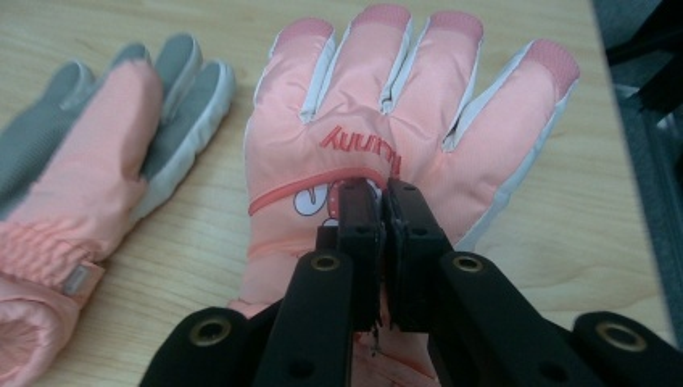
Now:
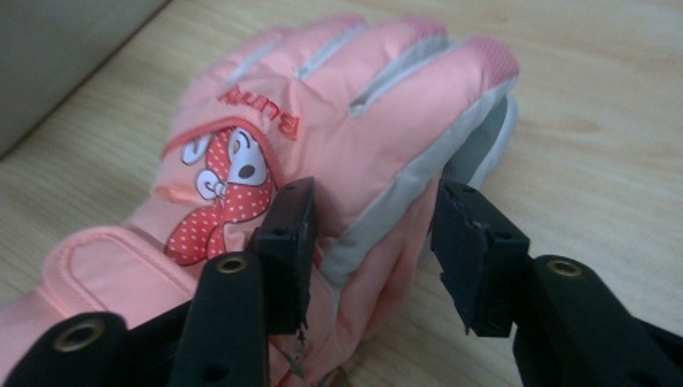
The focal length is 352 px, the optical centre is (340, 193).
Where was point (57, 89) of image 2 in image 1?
out of view
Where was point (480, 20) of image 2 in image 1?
[232, 20]
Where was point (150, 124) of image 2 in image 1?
out of view
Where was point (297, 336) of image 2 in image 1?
on the gripper
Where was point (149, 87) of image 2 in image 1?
out of view
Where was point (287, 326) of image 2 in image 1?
on the gripper
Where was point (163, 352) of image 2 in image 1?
on the gripper
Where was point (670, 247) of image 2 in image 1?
hidden
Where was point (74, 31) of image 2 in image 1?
out of view
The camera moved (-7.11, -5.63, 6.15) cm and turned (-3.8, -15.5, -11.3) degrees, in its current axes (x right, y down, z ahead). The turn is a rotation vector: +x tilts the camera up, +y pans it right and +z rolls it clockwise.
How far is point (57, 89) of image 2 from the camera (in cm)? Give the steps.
Match in image 1: out of view, so can't triangulate
Depth by eye ≈ 22.3 cm
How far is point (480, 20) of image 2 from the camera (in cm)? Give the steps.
Match in image 1: (232, 20)
Lens distortion: small
With the camera's turn undone = (232, 20) rotated by (3.8, 15.5, 11.3) degrees = (366, -13)
Shift in x = 366 − 480 = -114 px
Pixels from centre = 366 − 340 = 26 px
Depth = (focal length × move right − pixels from centre × move ahead) ÷ shift = (352 × (-7.11) − 26 × 6.15) ÷ (-114) = (-2502.72 − 159.9) ÷ (-114) = -2662.62 ÷ (-114) = 23.4 cm
